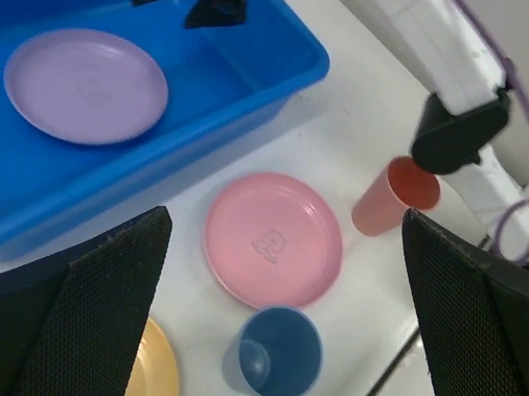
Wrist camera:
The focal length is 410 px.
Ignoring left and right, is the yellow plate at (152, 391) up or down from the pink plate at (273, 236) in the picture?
down
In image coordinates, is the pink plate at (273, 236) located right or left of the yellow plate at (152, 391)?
right
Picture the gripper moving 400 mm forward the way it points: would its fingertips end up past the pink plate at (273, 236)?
Yep
